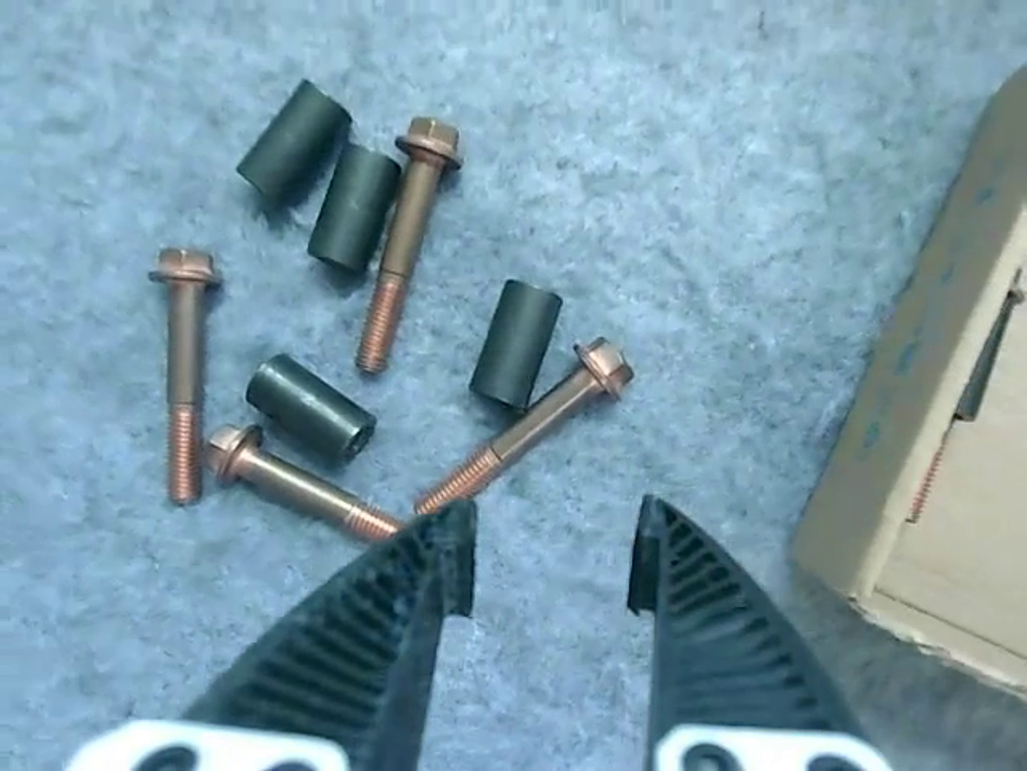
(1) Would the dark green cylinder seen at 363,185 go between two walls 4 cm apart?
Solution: yes
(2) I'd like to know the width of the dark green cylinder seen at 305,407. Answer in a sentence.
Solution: My estimate is 1.8 cm.
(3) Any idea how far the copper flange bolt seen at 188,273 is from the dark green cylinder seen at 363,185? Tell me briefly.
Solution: Roughly 5.7 cm.
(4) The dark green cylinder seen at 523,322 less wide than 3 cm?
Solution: yes
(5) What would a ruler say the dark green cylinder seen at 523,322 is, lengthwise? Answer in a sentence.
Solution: It comes to about 3.4 cm.
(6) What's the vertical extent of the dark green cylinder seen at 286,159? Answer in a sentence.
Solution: It stands 1.5 cm high.
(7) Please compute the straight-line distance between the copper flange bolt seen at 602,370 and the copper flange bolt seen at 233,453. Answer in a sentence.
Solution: I get 10.8 cm.
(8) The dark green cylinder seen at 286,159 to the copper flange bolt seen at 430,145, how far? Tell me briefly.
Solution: Best guess: 4.3 cm.
